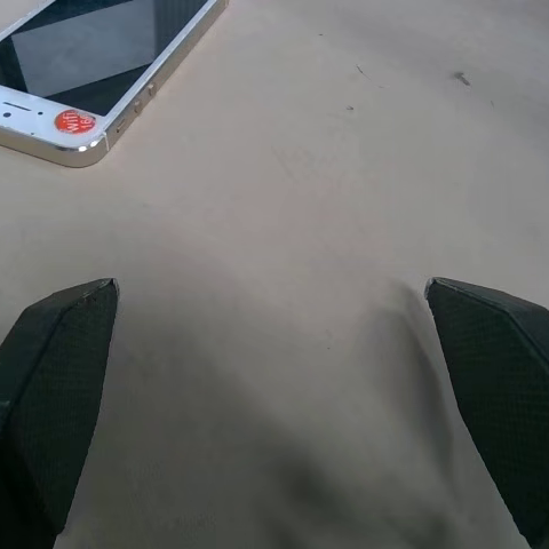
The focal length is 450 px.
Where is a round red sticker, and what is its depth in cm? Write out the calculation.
Position in the image: (73, 121)
Edge pixels: (54, 122), (95, 122)
Span in the image = 95 − 54 = 41 px
Actual span ≈ 1.1 cm
Distance = focal length × actual span / span in the image = 450 × 1.1 / 41 = 12.1 cm
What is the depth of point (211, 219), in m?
0.123
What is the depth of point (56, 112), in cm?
12.8
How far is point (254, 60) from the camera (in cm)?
16.9
